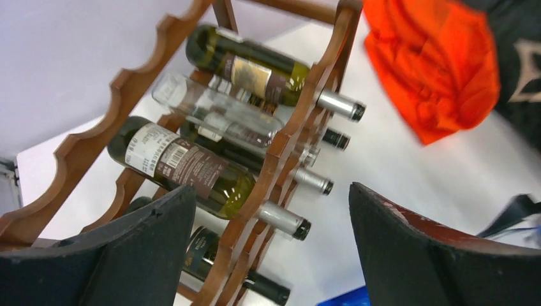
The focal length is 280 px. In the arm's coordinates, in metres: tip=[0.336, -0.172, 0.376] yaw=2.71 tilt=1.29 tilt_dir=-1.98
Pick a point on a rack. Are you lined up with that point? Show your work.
Rack: pixel (247, 236)
Going straight down, the gripper lands at: (290, 247)
Offset right in the picture ≈ -0.037 m
Offset up in the picture ≈ -0.008 m (as if seen from straight overhead; perspective puts the point's pixel above the landing spot)
Picture right, in the arm's axes = (cos(yaw), sin(yaw)) = (cos(2.71), sin(2.71)) = (-0.908, 0.418)
Picture up, in the arm's axes = (-sin(yaw), cos(yaw)) = (-0.418, -0.908)
Move = offset right * picture right + offset up * picture up = -0.037 * (-0.908, 0.418) + (-0.008) * (-0.418, -0.908) = (0.037, -0.008) m
Target = tip + move = (0.336, -0.172) + (0.037, -0.008) = (0.373, -0.180) m
Distance to move = sqrt(0.037^2 + (-0.008)^2) = 0.038 m
Lined up (within 0.02 m)? 0.038 >= 0.02, so no
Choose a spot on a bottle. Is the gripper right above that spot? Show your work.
Bottle: pixel (147, 148)
Going straight down, the gripper lands at: (290, 247)
Offset right in the picture ≈ -0.176 m
Offset up in the picture ≈ 0.107 m
Picture right, in the arm's axes = (cos(yaw), sin(yaw)) = (cos(2.71), sin(2.71)) = (-0.908, 0.418)
Picture up, in the arm's axes = (-sin(yaw), cos(yaw)) = (-0.418, -0.908)
Move = offset right * picture right + offset up * picture up = -0.176 * (-0.908, 0.418) + 0.107 * (-0.418, -0.908) = (0.115, -0.171) m
Target = tip + move = (0.336, -0.172) + (0.115, -0.171) = (0.451, -0.343) m
Distance to move = sqrt(0.115^2 + (-0.171)^2) = 0.206 m
Lined up (within 0.02 m)? 0.206 >= 0.02, so no
